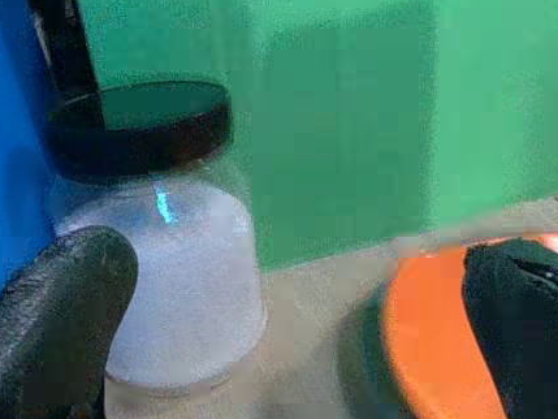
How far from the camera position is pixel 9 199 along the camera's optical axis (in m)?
0.235

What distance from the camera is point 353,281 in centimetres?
38.3

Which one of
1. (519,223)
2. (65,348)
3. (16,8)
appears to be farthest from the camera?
(519,223)

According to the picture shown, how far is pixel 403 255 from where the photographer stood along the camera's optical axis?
410 millimetres

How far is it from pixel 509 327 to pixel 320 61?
0.278 meters

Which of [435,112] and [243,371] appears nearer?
[243,371]

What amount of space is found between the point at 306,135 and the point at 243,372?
158 mm

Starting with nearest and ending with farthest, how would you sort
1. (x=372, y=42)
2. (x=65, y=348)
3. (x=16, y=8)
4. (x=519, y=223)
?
(x=65, y=348), (x=16, y=8), (x=372, y=42), (x=519, y=223)

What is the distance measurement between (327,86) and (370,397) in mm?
193

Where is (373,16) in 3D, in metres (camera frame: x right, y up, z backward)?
(0.060, 0.123, -0.340)

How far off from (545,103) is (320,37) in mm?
211

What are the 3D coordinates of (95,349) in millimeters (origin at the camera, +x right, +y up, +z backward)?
(-28, -22, -81)

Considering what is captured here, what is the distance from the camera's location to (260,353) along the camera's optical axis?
0.322m

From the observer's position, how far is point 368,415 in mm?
276

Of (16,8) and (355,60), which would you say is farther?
(355,60)

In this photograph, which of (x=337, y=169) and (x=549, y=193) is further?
(x=549, y=193)

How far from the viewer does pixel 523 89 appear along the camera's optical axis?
414 mm

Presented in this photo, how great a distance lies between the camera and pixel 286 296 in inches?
14.59

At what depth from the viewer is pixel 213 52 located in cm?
31.2

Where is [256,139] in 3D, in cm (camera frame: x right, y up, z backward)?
(-1.5, 4.5, -34.6)

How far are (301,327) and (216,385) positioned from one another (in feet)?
0.234

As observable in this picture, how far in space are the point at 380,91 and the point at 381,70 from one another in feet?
0.046

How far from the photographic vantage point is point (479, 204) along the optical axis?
45.1cm
